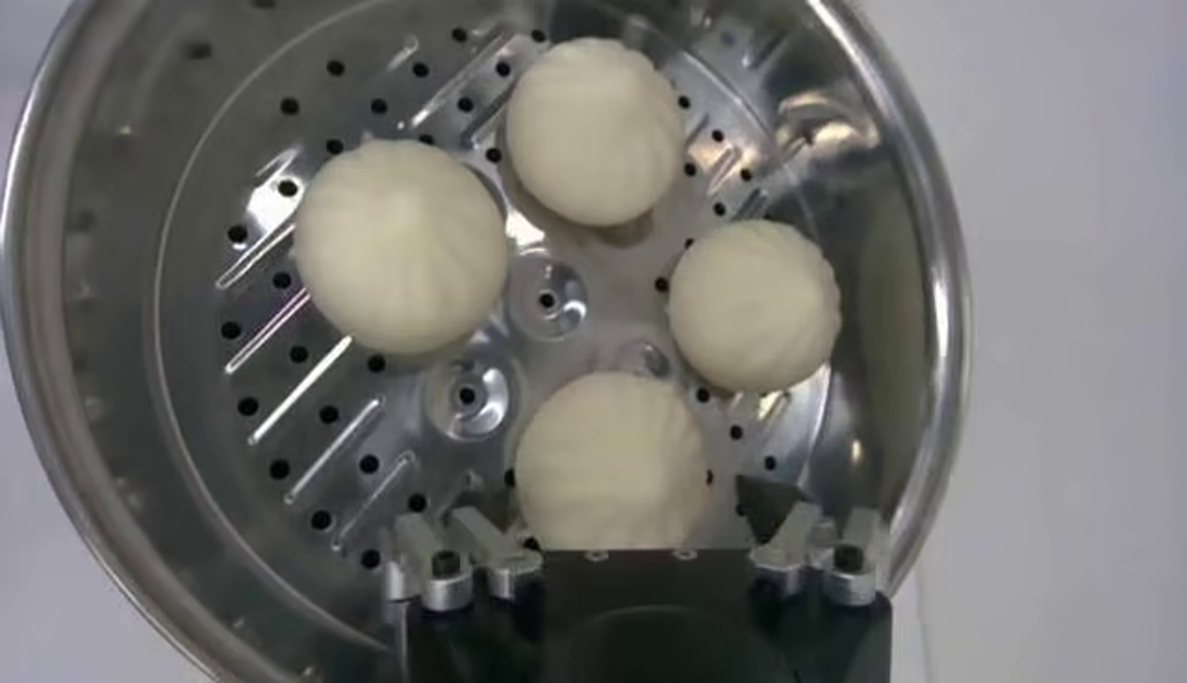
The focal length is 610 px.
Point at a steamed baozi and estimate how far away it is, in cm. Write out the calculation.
Position in the image: (403, 245)
Opposite edges: (338, 154), (463, 336)
Size in the image = √((463 - 338)² + (336 - 154)²) = 221 px
Physical size ≈ 7.4 cm
Depth = focal length · physical size / size in the image = 610 · 7.4 / 221 = 20.4 cm
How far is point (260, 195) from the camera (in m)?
0.229
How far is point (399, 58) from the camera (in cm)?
25.6
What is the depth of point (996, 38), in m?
0.413
